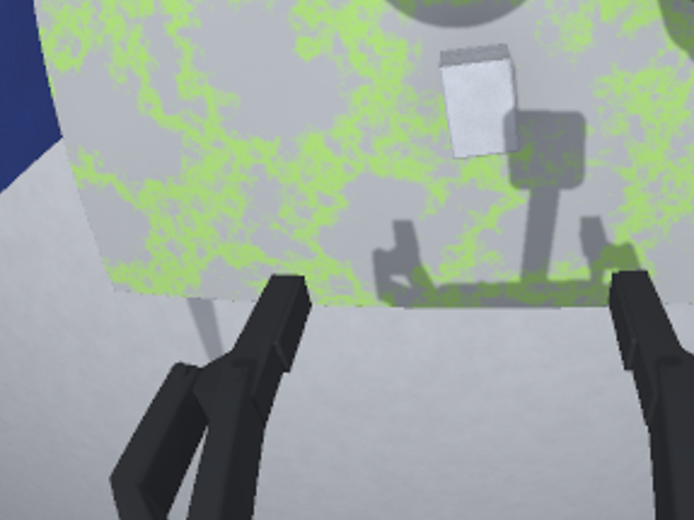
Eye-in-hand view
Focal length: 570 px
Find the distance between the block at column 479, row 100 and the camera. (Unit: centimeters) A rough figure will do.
approx. 23 cm
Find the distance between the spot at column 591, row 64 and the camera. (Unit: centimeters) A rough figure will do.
approx. 24 cm
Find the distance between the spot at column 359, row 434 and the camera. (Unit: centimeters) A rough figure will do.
approx. 151 cm
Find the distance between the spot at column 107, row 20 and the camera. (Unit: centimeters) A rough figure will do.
approx. 27 cm
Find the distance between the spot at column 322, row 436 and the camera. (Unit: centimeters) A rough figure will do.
approx. 154 cm
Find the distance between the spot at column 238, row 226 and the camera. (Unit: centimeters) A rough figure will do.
approx. 33 cm
